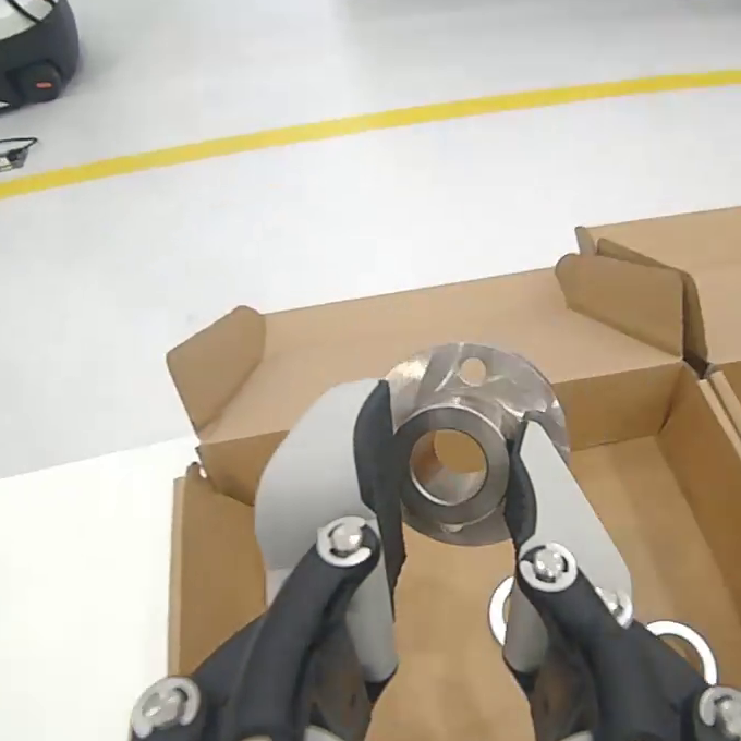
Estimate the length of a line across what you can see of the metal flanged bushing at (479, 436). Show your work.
True size ~ 5.3 cm
Opposite edges: (466, 344), (494, 541)
Apparent size = sqrt((494 - 466)**2 + (541 - 344)**2) = 199 px
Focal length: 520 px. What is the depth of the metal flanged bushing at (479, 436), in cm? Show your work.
Distance from the camera = focal length * true size / apparent size = 520 * 5.3 / 199 = 13.8 cm
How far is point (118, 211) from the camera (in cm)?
150.5
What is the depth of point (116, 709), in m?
0.290
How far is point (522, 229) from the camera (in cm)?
147.4
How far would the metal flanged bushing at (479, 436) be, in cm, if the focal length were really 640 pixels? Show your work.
Distance from the camera = focal length * true size / apparent size = 640 * 5.3 / 199 = 17.0 cm
